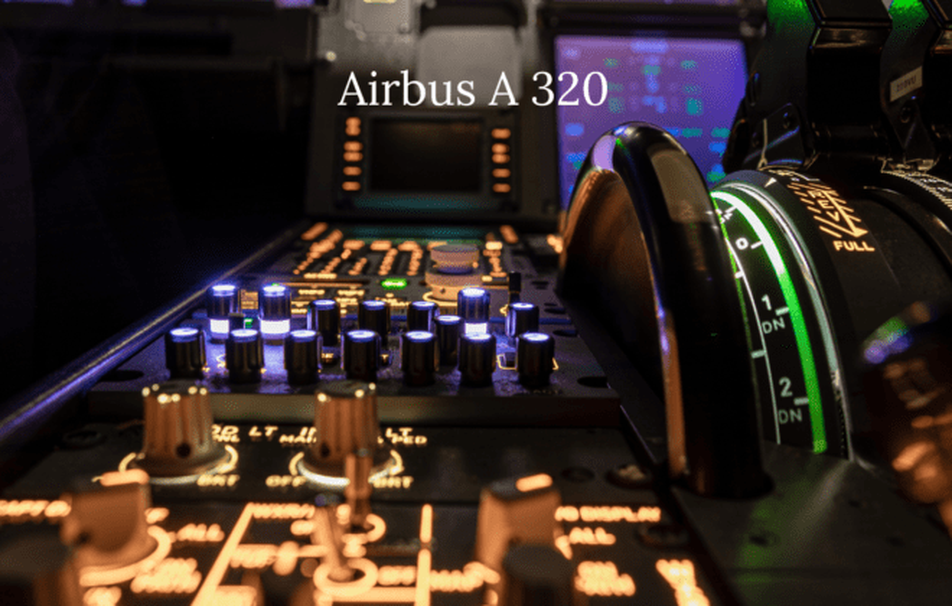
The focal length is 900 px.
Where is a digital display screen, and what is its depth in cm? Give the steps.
Pixel: (651, 94)
Endpoints: (557, 108), (743, 87)
Apparent size = √((743 − 557)² + (108 − 87)²) = 187 px
True size ≈ 16.6 cm
Depth = focal length × true size / apparent size = 900 × 16.6 / 187 = 79.9 cm
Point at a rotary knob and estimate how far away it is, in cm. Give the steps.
Pixel: (110, 521)
Endpoints: (81, 582), (139, 469)
Apparent size = √((139 − 81)² + (582 − 469)²) = 127 px
True size ≈ 3.0 cm
Depth = focal length × true size / apparent size = 900 × 3.0 / 127 = 21.3 cm
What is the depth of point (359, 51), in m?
0.794
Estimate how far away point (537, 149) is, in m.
0.763
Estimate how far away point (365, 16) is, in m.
0.804
